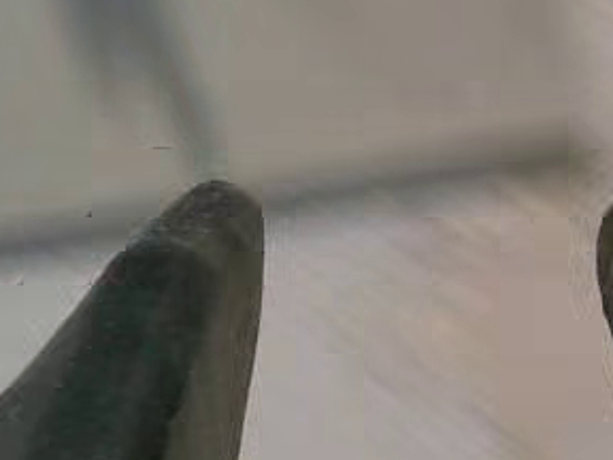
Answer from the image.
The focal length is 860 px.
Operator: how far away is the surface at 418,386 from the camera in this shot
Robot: 7.3 in.
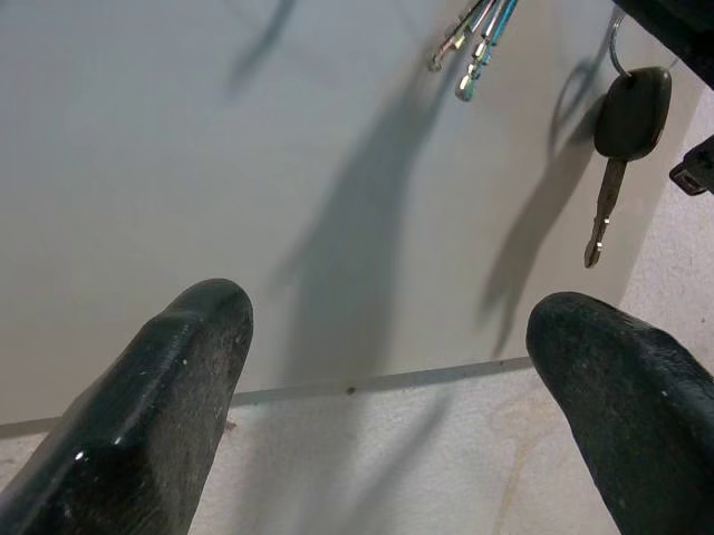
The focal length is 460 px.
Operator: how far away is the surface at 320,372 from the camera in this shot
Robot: 7.2 in.
